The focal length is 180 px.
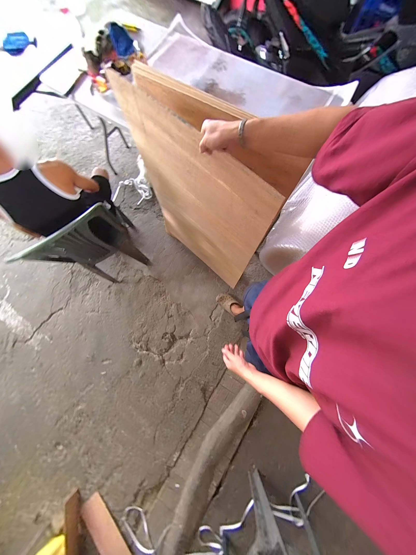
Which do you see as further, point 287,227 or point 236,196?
point 287,227

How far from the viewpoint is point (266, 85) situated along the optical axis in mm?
942

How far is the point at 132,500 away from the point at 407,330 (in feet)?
6.037

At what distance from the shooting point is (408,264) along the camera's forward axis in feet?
0.570

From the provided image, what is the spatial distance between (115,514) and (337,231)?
1959 mm

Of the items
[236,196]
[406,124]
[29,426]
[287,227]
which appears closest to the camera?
[406,124]

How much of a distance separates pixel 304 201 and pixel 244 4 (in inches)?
74.77

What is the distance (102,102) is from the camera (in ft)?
3.127

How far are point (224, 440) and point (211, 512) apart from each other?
0.404m

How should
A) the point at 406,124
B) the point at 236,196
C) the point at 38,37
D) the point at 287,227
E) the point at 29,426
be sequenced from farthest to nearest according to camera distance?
the point at 29,426 > the point at 38,37 > the point at 287,227 > the point at 236,196 > the point at 406,124

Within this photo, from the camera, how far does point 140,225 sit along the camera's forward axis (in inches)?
61.89

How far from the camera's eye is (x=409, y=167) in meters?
0.198

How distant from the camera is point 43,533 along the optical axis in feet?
3.525

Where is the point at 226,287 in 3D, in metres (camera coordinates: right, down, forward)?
(0.149, 0.079, 1.442)

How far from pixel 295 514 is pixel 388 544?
1.520 metres

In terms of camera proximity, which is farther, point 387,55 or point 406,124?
point 387,55

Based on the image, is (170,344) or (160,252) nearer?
(170,344)

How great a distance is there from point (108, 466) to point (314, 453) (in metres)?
1.559

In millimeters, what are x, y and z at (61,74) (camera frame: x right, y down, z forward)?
(-816, -1128, 1009)

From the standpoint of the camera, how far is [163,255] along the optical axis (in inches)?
59.80

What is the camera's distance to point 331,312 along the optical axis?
0.234 metres

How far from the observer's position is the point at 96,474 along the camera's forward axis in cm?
119.6

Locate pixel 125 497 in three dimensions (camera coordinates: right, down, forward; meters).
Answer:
(-0.530, 1.420, 1.173)
